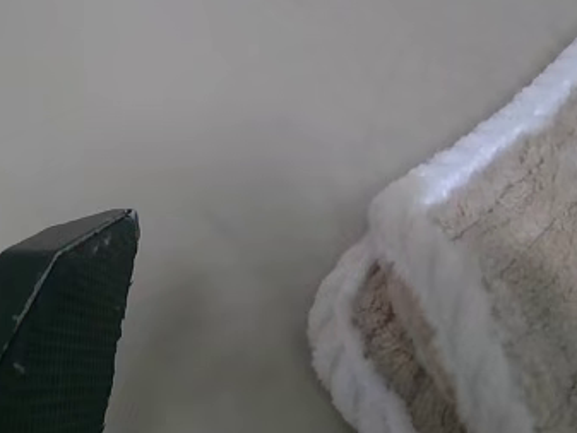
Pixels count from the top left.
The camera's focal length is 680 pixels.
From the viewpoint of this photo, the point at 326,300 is 134 millimetres away.
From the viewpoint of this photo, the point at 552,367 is 117 millimetres away.
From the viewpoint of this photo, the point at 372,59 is 194 millimetres away.
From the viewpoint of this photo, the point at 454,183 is 140 millimetres away.
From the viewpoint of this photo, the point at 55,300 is 73 millimetres away.
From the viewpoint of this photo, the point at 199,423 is 125 millimetres away.
